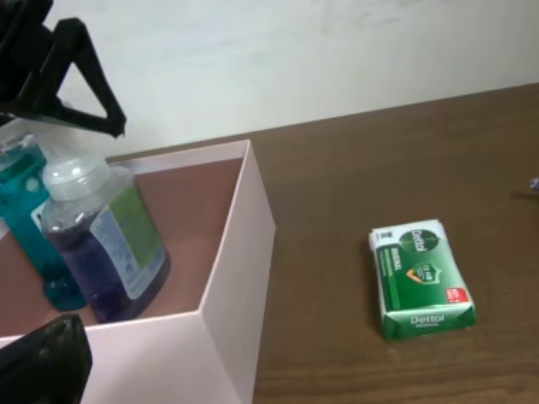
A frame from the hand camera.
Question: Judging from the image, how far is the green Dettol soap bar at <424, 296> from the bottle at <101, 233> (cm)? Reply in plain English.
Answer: It's about 22.4 centimetres.

